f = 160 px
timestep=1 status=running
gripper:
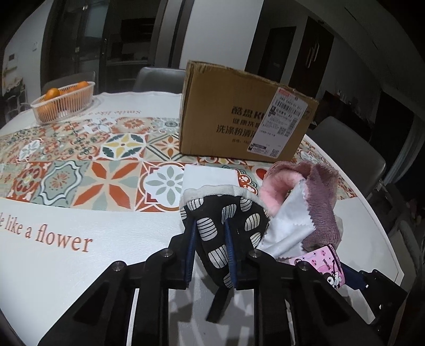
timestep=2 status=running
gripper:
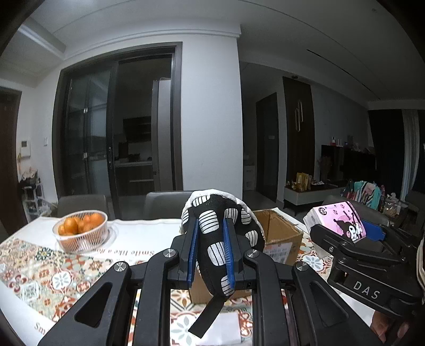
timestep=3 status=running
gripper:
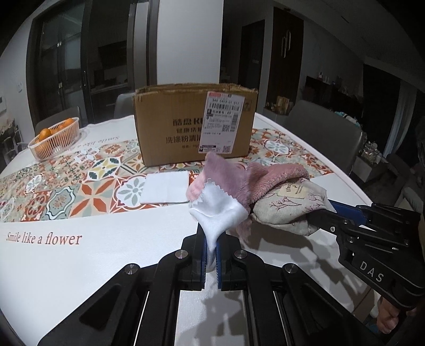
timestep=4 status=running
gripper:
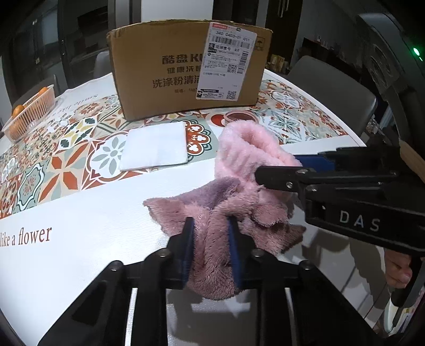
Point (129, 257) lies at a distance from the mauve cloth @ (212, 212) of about 3.1 inches.
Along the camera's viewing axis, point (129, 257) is 4.4 inches out.
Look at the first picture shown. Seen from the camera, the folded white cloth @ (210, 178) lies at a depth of 9.2 inches.
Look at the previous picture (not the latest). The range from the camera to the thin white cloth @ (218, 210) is 4.2 inches.
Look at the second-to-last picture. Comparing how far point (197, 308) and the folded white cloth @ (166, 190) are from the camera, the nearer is point (197, 308).
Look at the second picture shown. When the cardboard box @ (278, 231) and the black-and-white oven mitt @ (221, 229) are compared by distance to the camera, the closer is the black-and-white oven mitt.
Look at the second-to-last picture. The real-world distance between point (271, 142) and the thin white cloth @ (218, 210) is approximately 16.0 inches.
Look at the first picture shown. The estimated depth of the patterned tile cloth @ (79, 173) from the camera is 7.4 inches.
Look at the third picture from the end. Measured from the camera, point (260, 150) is 136.6 inches away.
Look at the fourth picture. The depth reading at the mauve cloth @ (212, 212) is 4.7 inches.
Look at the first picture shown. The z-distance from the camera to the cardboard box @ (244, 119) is 9.3 inches.
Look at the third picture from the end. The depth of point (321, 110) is 94.5 inches.
